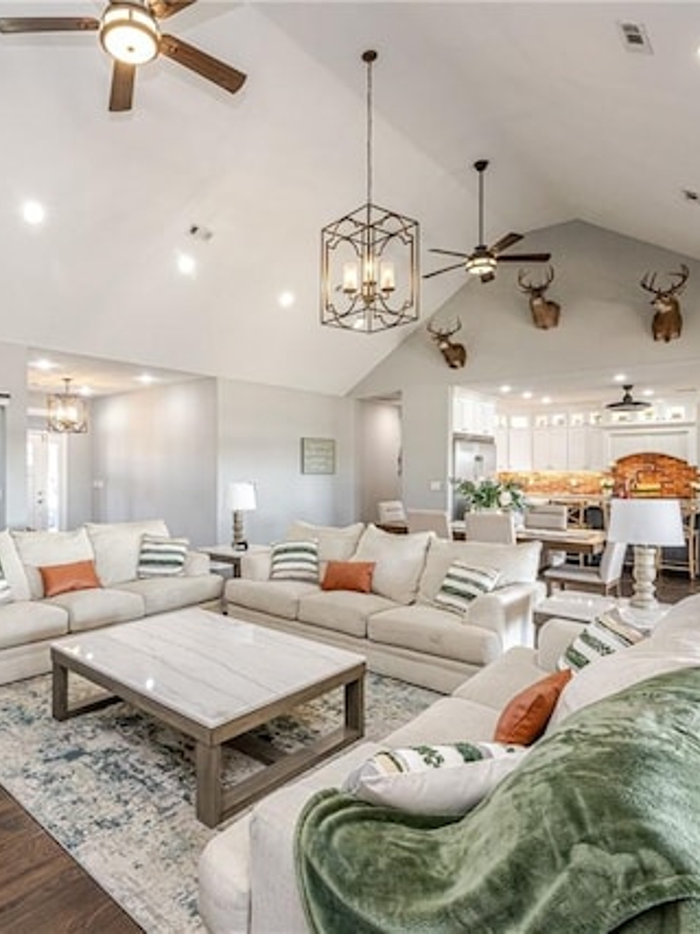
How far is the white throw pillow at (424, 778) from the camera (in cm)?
123.1
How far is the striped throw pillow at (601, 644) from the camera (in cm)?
218.0
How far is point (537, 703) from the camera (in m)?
1.74
